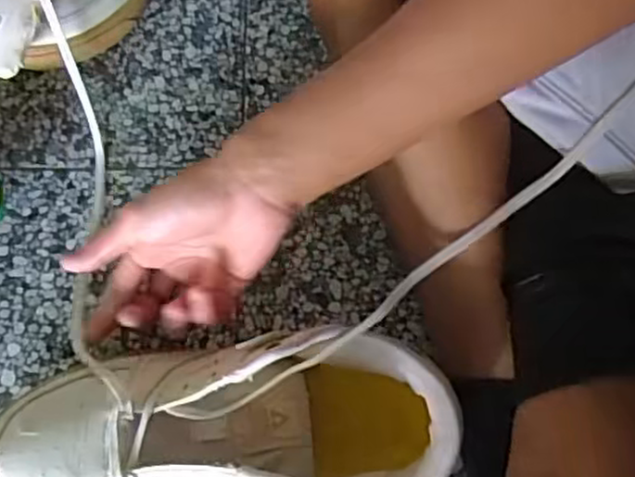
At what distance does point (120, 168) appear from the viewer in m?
0.548

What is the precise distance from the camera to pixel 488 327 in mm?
445

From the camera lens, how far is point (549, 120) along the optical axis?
439 millimetres

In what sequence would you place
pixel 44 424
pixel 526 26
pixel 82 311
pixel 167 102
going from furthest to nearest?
pixel 167 102 > pixel 82 311 > pixel 44 424 > pixel 526 26

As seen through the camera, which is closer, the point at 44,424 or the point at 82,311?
the point at 44,424

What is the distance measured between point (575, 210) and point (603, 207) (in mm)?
15

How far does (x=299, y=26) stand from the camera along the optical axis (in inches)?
23.94

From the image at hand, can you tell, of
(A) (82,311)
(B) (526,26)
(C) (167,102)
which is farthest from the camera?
(C) (167,102)

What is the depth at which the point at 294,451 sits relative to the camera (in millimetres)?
416

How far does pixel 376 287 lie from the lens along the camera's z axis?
0.523 m

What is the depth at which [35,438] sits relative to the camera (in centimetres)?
40.8

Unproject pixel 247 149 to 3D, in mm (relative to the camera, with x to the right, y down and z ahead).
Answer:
(-41, -52, 401)

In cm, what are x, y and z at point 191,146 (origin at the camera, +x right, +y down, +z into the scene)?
(-10.2, -7.4, 55.8)

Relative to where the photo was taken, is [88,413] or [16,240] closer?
[88,413]

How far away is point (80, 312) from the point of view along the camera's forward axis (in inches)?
19.85

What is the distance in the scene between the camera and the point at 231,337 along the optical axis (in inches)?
19.88

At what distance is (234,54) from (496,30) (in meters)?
0.283

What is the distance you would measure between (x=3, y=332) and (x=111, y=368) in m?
0.113

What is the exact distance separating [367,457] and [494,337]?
107 millimetres

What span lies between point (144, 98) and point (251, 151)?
21.5cm

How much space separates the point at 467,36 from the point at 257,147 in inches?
5.08

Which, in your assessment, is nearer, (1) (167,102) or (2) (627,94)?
(2) (627,94)

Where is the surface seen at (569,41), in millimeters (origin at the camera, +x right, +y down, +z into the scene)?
(133, -105, 378)
